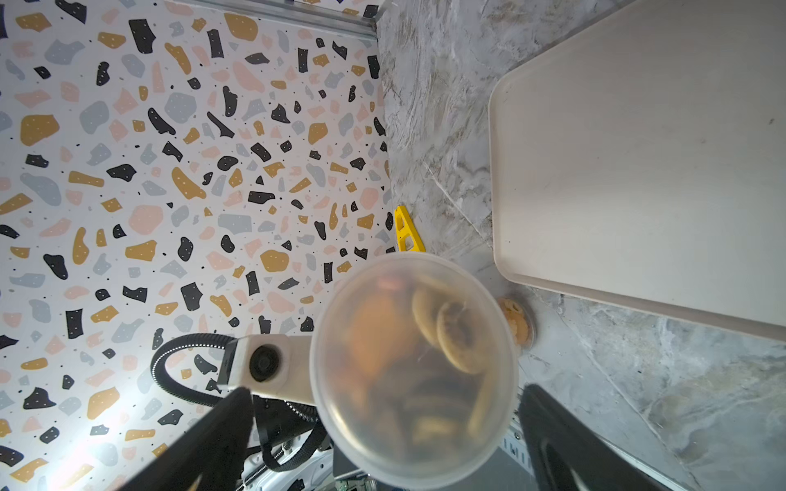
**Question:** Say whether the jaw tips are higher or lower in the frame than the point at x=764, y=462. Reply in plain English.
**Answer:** In the frame, the jaw tips appear higher than the point at x=764, y=462.

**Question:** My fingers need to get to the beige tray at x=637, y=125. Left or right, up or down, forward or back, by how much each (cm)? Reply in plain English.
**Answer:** 23.8 centimeters to the right, 6.5 centimeters up and 22.3 centimeters forward to reach the beige tray.

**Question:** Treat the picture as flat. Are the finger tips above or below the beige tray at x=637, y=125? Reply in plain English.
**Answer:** In the picture, the finger tips are below the beige tray at x=637, y=125.

